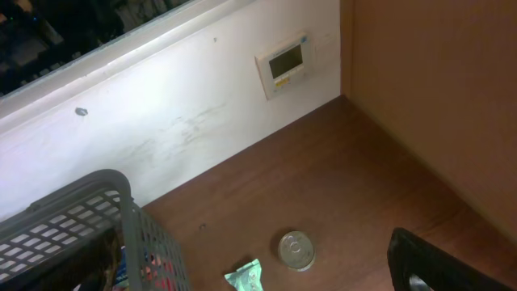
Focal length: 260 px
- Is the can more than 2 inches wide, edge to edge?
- Yes
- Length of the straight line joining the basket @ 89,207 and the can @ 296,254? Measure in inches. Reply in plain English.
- Taking depth into account, the basket @ 89,207 and the can @ 296,254 are 16.0 inches apart.
